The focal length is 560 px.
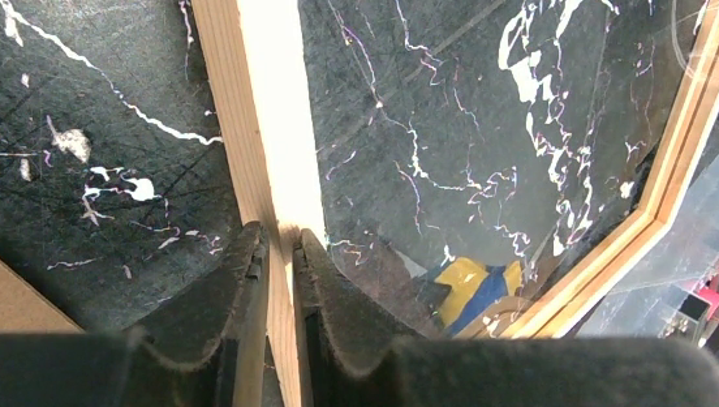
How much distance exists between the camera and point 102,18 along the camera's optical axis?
4.12 inches

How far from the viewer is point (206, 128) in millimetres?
136

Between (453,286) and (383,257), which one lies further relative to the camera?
(453,286)

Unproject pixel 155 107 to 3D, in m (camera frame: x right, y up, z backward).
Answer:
(-0.047, 0.022, -0.123)

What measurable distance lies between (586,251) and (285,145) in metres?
0.329

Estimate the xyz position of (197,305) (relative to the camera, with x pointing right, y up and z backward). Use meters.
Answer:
(-0.026, -0.016, -0.088)

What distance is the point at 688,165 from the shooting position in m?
0.417

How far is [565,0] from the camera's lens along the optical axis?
0.229 m

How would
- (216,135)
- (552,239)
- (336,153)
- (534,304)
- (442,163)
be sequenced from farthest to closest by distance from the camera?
1. (534,304)
2. (552,239)
3. (442,163)
4. (336,153)
5. (216,135)

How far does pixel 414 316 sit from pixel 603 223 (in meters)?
0.199

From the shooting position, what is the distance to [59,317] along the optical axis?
4.96 inches

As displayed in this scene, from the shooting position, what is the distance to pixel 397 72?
17.8 cm

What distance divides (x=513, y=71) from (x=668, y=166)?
253 millimetres

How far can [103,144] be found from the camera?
118 millimetres

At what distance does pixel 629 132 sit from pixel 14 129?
342mm

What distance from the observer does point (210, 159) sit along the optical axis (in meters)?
0.142

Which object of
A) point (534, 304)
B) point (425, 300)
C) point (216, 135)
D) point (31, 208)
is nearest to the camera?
point (31, 208)

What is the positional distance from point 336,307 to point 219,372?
0.030 m

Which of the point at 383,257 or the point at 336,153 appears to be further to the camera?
the point at 383,257

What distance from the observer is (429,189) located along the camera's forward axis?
0.739 feet

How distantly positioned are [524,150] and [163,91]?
18.7cm

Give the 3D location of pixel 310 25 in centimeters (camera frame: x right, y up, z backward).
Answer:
(-1.3, 4.6, -14.4)

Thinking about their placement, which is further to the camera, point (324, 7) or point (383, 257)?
point (383, 257)
